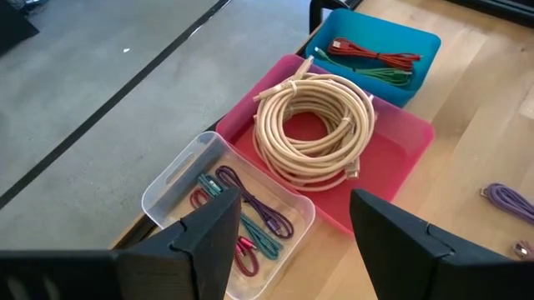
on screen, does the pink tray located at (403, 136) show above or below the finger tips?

Above.

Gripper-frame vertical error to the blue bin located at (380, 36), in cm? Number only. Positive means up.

8.6

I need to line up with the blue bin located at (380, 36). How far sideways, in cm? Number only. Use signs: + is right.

17.7

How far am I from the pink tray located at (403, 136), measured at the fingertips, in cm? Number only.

35.1

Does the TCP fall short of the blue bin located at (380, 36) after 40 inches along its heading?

No.

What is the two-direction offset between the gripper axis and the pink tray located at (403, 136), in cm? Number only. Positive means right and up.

(18.9, -5.9)

